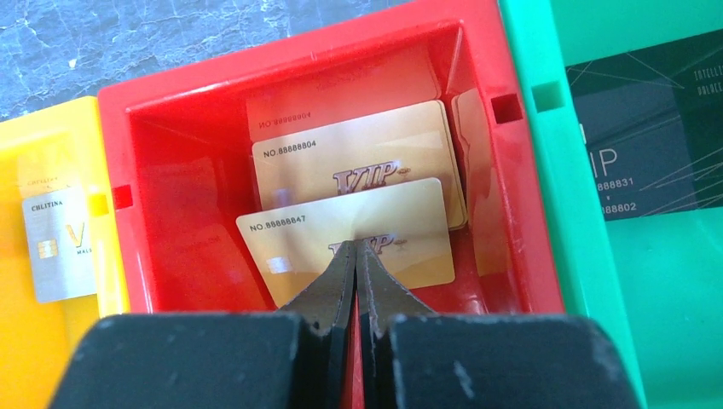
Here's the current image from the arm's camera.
**Depth to the spot at x=555, y=101, please.**
91 mm

**Could you work out the distance between the spot at x=21, y=207 and the spot at x=555, y=101?**
231 mm

**Range to the spot at x=656, y=39?**
143 mm

**Say which is nearer to the lens: the spot at x=661, y=90 or the spot at x=21, y=207.**
the spot at x=661, y=90

**Compared with the spot at x=586, y=105, is the spot at x=32, y=352 closer to the camera? Return a boolean.**
false

**How far away does the spot at x=53, y=77 sit from the point where this was shot?**
207 mm

**Find the real distance, not the image one, between the spot at x=586, y=105 and the spot at x=661, y=90.**
27 mm

